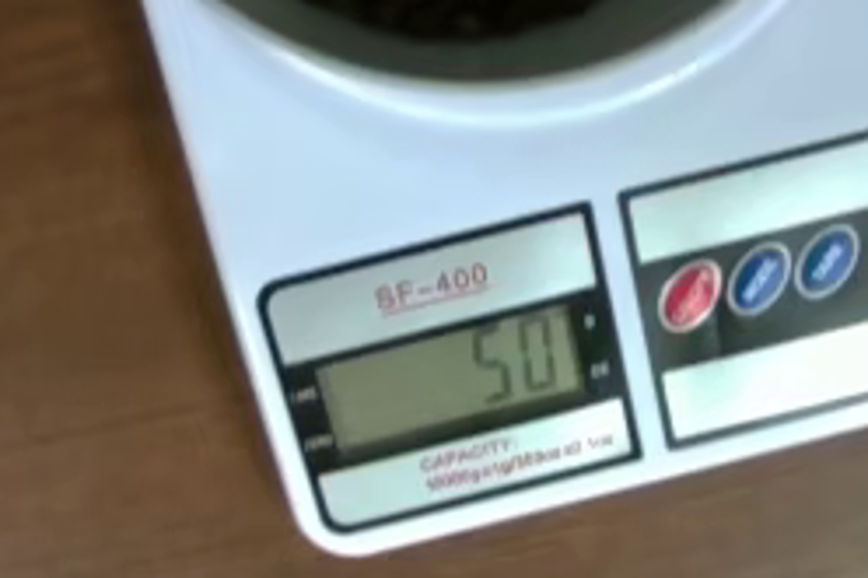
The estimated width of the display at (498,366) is 0.017m.
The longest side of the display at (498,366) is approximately 0.052m.
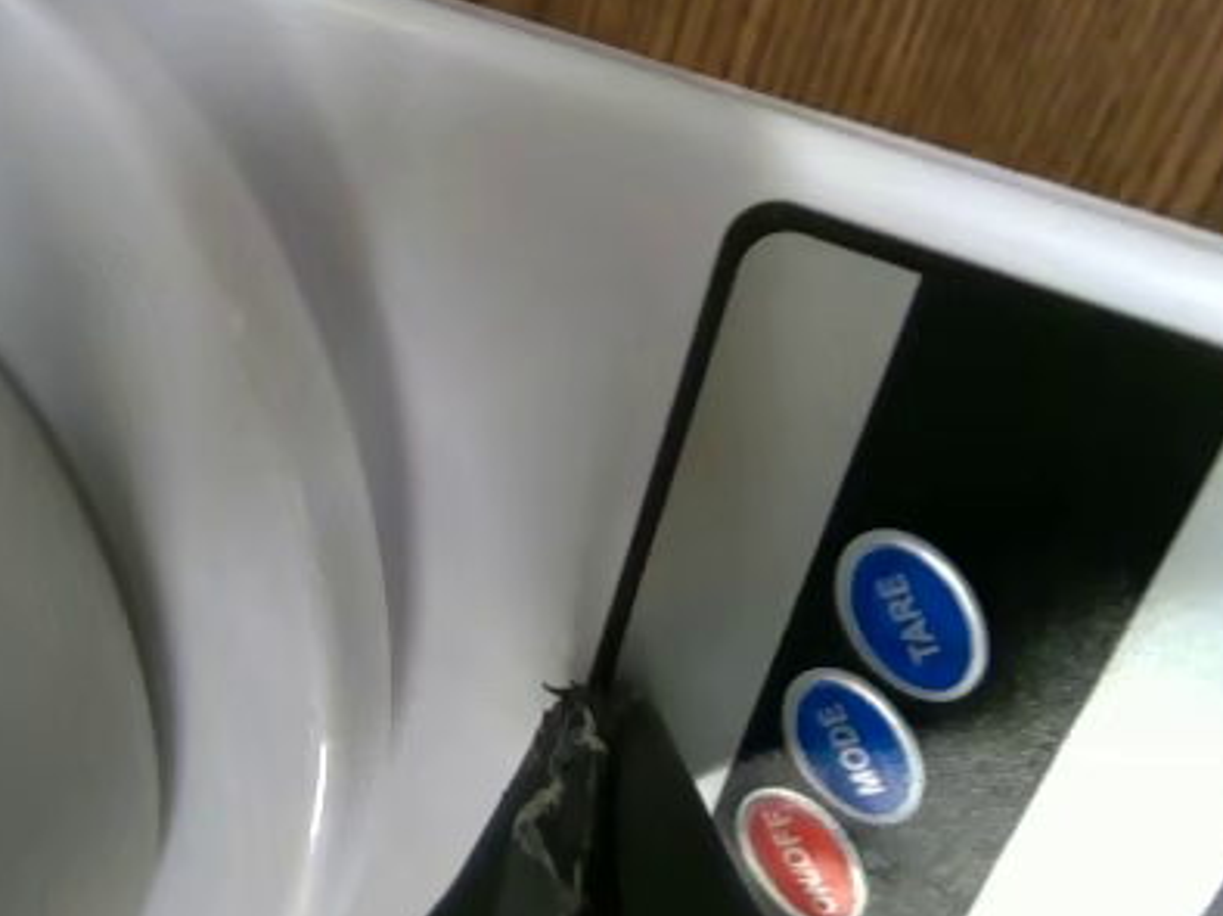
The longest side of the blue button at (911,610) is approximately 0.016m.
